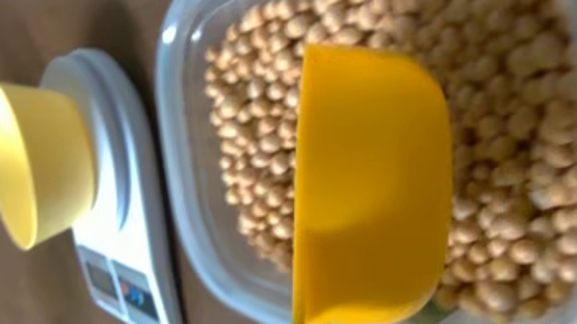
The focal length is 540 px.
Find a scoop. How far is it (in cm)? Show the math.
Position in the image: (373, 152)
Opposite edges: (294, 211), (449, 214)
Apparent span = sqrt((449 - 294)^2 + (214 - 211)^2) = 155 px
True span ≈ 3.1 cm
Distance = focal length * true span / apparent span = 540 * 3.1 / 155 = 10.8 cm
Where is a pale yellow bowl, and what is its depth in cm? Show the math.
Position in the image: (36, 148)
Opposite edges: (27, 88), (52, 235)
Apparent span = sqrt((52 - 27)^2 + (235 - 88)^2) = 149 px
True span ≈ 10.0 cm
Distance = focal length * true span / apparent span = 540 * 10.0 / 149 = 36.2 cm
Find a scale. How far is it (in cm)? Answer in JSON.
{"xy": [120, 232], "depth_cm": 39.3}
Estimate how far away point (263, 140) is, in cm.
19.1
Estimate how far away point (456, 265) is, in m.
0.14
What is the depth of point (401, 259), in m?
0.10
